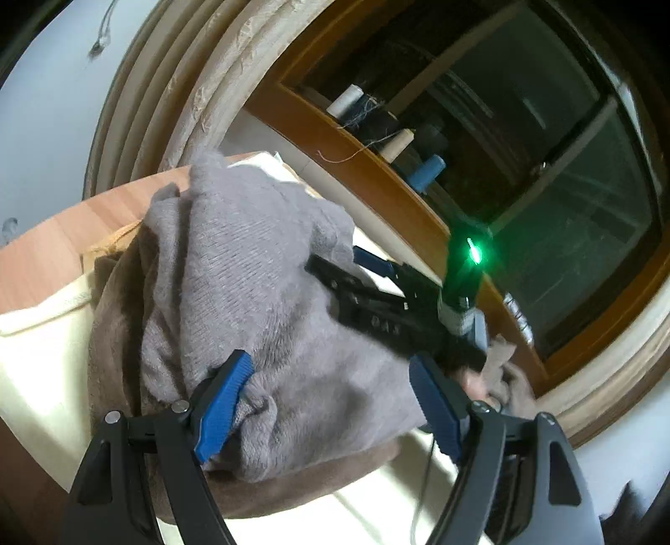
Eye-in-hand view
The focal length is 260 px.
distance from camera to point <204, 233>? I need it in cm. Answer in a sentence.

Point <204, 233> appears at a camera distance of 10.0 centimetres.

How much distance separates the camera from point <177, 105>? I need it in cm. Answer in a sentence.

From where the picture was taken, point <177, 105> is about 44.1 centimetres away.

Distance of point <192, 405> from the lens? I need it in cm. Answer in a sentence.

The distance from the camera to point <192, 405> is 7.2 centimetres.

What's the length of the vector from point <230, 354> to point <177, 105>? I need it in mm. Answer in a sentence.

Measured in 3D, the distance from point <230, 354> to point <177, 105> is 660 millimetres.

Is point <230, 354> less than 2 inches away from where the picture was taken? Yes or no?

No

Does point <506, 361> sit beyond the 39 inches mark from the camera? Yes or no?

No

